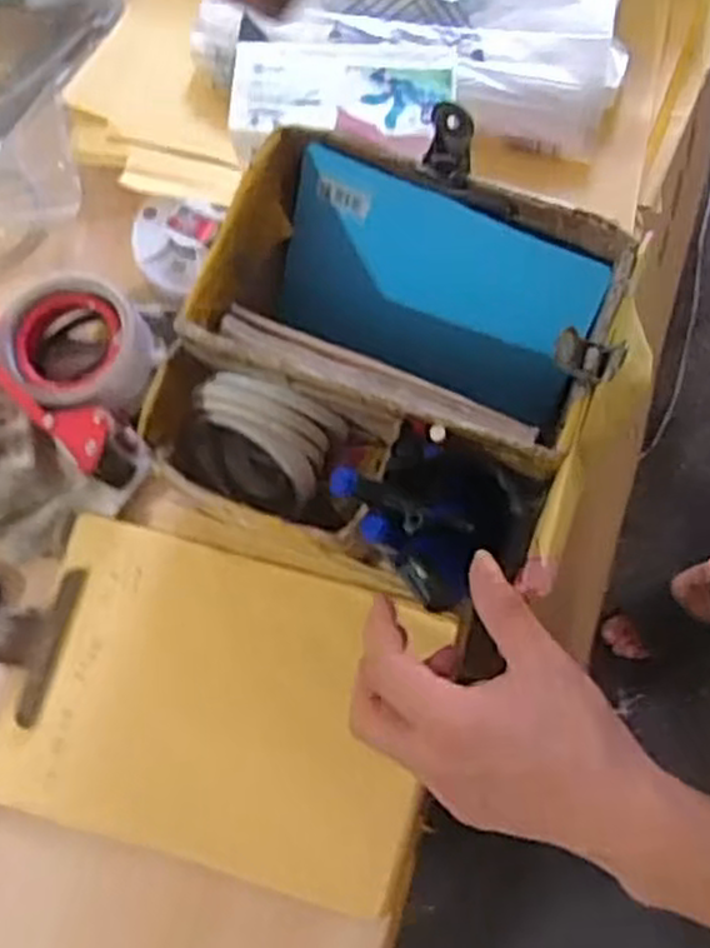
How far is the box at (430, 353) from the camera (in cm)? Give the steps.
Edge pixels: (182, 319), (584, 444)
Real size: about 24.7 cm
Apparent size = sqrt((584 - 182)^2 + (444 - 319)^2) = 421 px
Focal length: about 920 px
Distance from the camera = focal length * real size / apparent size = 920 * 24.7 / 421 = 54.0 cm
